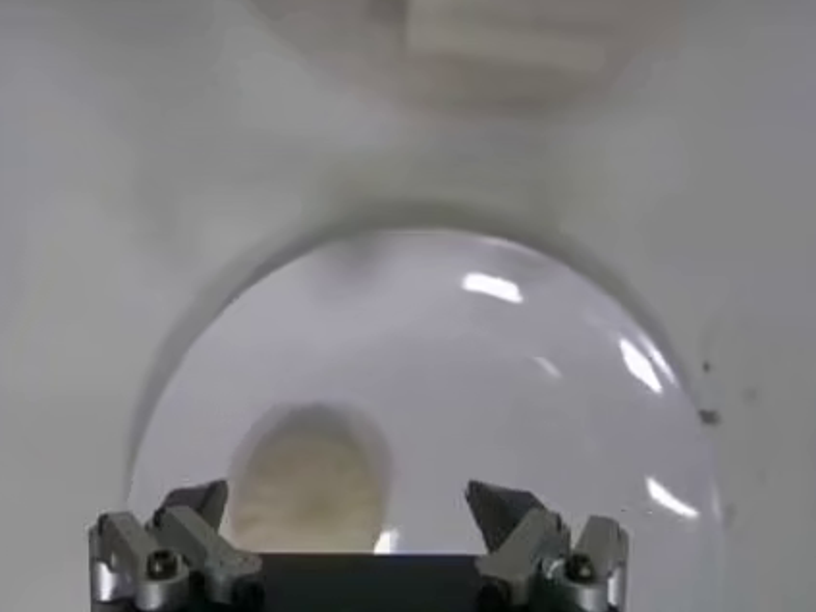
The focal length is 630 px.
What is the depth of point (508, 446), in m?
0.340
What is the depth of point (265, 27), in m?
0.355
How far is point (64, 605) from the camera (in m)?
0.326
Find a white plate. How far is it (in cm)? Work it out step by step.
Location: (435, 331)
Edge pixels: (203, 333), (721, 523)
Size in the image = √((721 - 203)² + (523 - 333)²) = 552 px
Physical size ≈ 28.3 cm
Depth = focal length · physical size / size in the image = 630 · 28.3 / 552 = 32.3 cm
